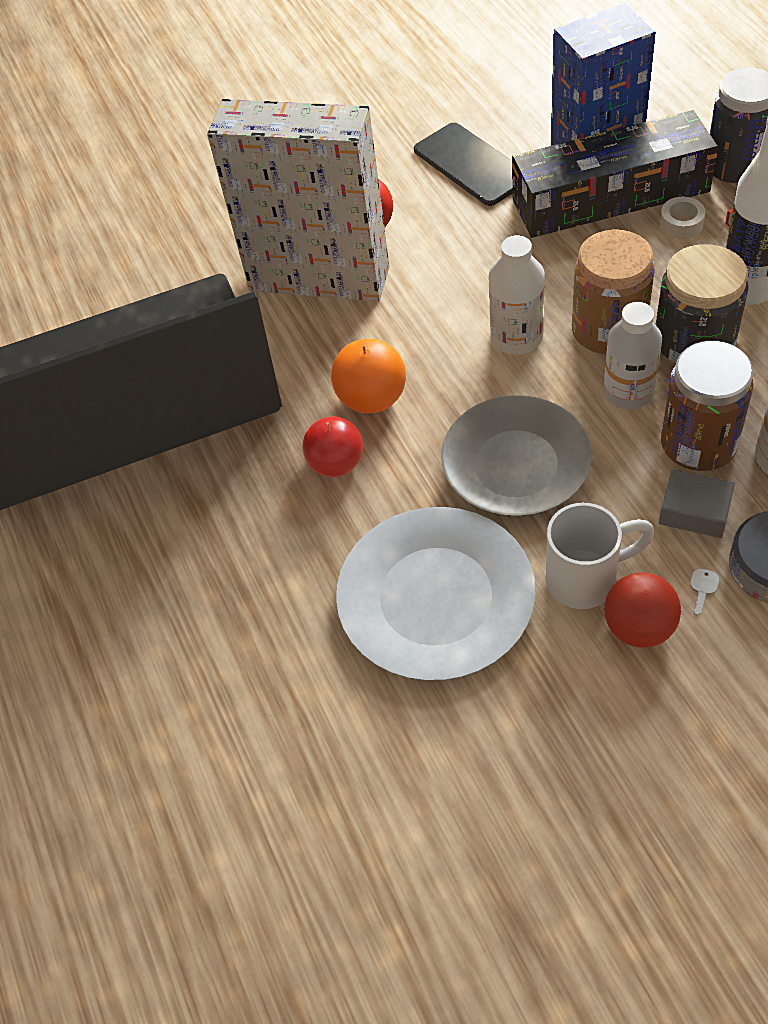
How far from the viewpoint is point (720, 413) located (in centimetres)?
107.0

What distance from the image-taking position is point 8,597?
1148 millimetres

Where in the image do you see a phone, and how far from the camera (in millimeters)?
[468,162], 1428 millimeters

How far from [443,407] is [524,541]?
18.7 centimetres

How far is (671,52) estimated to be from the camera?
1.521 m

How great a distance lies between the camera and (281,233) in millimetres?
1263

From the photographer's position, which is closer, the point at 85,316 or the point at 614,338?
the point at 614,338

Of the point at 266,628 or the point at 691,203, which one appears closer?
the point at 266,628

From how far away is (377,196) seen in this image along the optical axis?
1.250 m

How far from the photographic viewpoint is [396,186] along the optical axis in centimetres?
142.8

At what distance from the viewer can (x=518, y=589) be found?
1083 mm

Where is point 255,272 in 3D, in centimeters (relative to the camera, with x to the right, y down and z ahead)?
(-14.6, -27.2, 132.3)

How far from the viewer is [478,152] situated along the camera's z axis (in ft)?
4.712

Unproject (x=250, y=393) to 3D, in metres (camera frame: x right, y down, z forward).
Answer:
(-0.137, -0.121, 1.194)

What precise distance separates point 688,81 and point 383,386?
2.128ft

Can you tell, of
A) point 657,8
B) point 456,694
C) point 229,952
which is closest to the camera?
point 229,952

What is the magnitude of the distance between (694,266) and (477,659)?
45.7cm

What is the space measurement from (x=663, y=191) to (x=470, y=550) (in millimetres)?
526

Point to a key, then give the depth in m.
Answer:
(703, 586), 1.076 m
